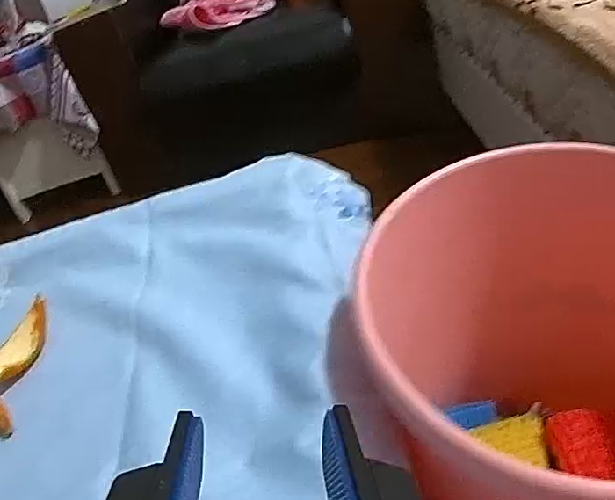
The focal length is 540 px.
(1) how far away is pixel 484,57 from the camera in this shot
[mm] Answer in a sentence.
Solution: Pixel 484,57 sits 949 millimetres from the camera.
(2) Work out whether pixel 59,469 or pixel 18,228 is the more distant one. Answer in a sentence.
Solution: Given pixel 59,469 and pixel 18,228, the farther one from the lens is pixel 18,228.
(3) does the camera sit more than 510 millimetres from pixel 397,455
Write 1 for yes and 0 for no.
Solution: 0
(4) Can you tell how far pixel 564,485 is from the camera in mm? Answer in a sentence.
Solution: In camera coordinates, pixel 564,485 has a depth of 144 millimetres.
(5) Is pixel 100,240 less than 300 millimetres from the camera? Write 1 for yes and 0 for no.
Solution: 0
